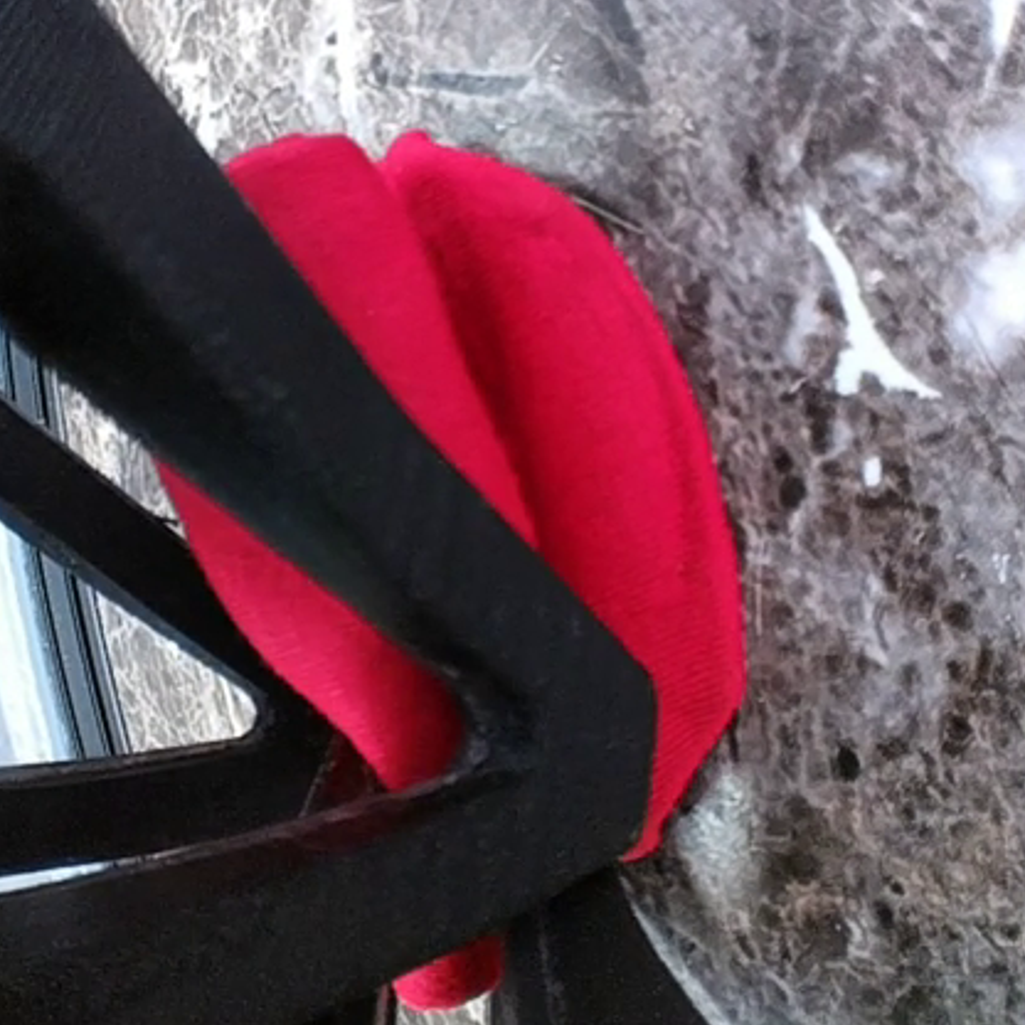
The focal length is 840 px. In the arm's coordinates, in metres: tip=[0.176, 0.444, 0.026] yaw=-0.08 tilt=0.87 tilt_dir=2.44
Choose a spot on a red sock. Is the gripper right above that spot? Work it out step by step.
Red sock: pixel (587, 437)
Spot straight below the gripper: (540, 723)
Error right in the picture: about 0.011 m
Error up in the picture: about 0.033 m
Picture right, in the arm's axes = (cos(yaw), sin(yaw)) = (cos(-0.08), sin(-0.08)) = (0.997, -0.080)
Picture up, in the arm's axes = (-sin(yaw), cos(yaw)) = (0.080, 0.997)
Move = error right * picture right + error up * picture up = 0.011 * (0.997, -0.080) + 0.033 * (0.080, 0.997) = (0.014, 0.032) m
Goal = tip + move = (0.176, 0.444) + (0.014, 0.032) = (0.190, 0.476) m
Distance to move = sqrt(0.014^2 + 0.032^2) = 0.035 m
Lined up (within 0.02 m)? 0.035 >= 0.02, so no
